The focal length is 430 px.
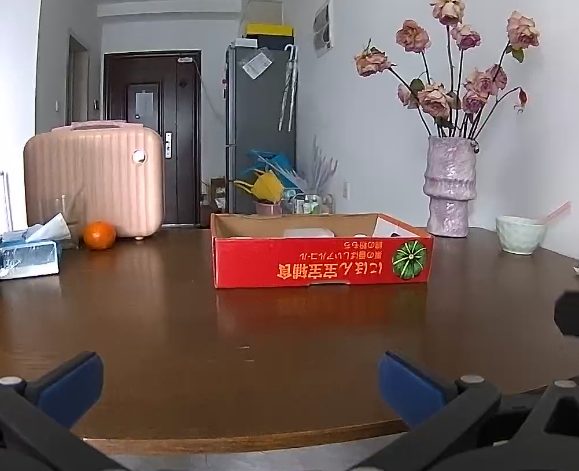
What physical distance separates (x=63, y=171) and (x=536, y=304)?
877 mm

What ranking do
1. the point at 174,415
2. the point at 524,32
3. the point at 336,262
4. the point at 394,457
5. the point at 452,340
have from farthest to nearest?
1. the point at 524,32
2. the point at 336,262
3. the point at 452,340
4. the point at 174,415
5. the point at 394,457

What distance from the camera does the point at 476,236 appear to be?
3.345 ft

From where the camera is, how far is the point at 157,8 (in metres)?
4.287

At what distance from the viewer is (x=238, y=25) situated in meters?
4.741

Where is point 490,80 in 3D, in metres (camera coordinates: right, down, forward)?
(0.449, -0.339, 0.838)

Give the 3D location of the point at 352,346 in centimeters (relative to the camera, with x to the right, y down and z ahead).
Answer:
(6.4, 11.0, 41.8)

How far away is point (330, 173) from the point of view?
104.40 inches

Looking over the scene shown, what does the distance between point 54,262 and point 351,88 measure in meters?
1.951

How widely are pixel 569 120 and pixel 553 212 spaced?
21.7cm

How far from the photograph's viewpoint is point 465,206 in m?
0.999

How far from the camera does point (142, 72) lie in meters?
4.677

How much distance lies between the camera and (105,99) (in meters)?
4.642

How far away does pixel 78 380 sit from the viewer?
108 millimetres

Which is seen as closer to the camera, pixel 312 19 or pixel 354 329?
pixel 354 329

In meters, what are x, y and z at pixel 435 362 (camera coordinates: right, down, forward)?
(0.142, 0.119, 0.383)

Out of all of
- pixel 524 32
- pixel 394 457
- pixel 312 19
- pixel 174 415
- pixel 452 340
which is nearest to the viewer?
pixel 394 457

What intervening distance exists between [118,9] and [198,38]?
102.3cm

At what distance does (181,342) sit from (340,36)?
2.307m

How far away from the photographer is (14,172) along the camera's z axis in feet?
8.500

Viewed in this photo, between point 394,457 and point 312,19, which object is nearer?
point 394,457

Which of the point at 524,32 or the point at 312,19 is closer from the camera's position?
the point at 524,32

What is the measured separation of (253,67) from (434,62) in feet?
7.225
